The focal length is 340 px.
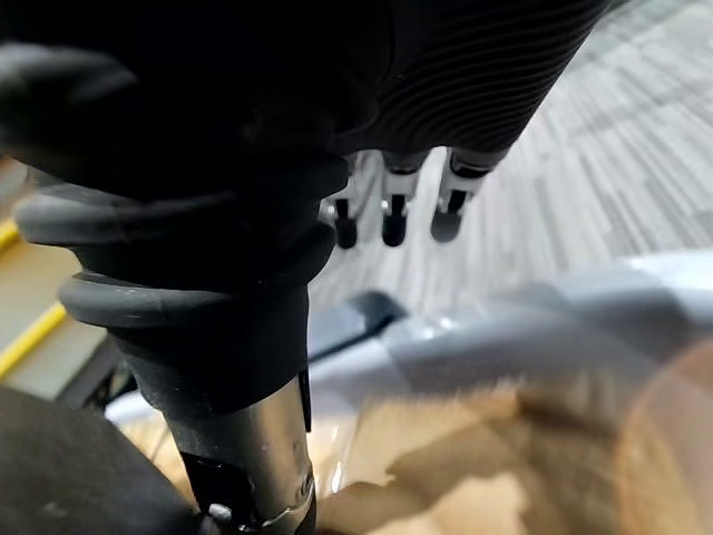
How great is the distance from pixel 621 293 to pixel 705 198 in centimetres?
86.4

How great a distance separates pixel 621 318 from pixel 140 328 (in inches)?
4.26

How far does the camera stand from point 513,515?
79 millimetres

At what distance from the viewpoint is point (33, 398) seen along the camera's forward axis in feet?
0.234

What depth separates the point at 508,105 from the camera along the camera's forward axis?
0.081 meters

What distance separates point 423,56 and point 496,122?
31mm

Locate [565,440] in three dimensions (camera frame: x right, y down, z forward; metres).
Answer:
(0.056, 0.041, 0.086)

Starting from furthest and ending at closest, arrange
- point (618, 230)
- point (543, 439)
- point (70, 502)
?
point (618, 230) > point (543, 439) > point (70, 502)

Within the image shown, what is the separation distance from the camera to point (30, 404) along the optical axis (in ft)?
0.226

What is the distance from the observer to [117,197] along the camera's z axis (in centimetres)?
5.2

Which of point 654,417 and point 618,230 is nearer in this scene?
point 654,417

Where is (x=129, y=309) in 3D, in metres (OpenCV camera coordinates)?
(-0.039, 0.005, 0.060)

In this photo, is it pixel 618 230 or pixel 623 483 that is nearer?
pixel 623 483

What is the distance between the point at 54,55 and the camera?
3.9 cm

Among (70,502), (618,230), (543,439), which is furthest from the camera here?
(618,230)

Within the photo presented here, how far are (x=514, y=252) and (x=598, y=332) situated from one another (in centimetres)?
84.4

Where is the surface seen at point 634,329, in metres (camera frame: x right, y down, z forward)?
(0.071, 0.012, 0.083)

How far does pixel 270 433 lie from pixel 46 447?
0.046 meters

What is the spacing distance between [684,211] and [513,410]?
857 mm

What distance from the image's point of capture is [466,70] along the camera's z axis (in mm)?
71

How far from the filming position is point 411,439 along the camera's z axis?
99 mm

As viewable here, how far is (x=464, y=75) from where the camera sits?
72 mm
